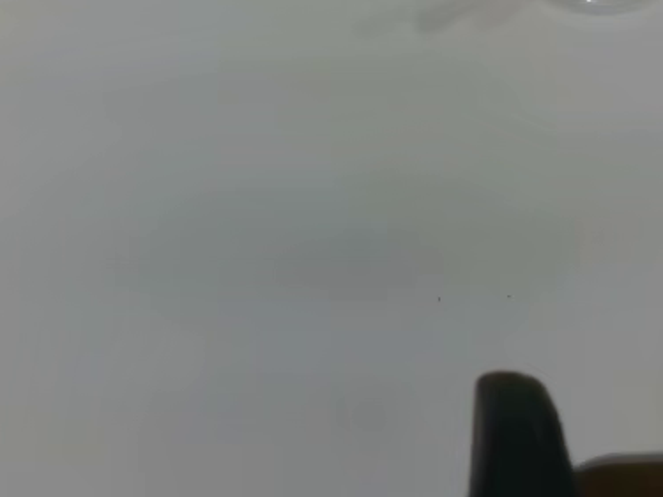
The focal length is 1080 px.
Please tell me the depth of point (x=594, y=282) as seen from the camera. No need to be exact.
49 centimeters
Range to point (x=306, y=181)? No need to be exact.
52 centimeters
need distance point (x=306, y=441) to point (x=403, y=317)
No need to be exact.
7 centimeters
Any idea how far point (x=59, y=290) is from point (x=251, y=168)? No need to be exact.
11 centimeters
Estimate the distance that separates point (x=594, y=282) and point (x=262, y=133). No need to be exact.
17 centimeters
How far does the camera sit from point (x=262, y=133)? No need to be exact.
53 centimeters
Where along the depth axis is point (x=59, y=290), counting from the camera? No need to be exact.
50 centimeters
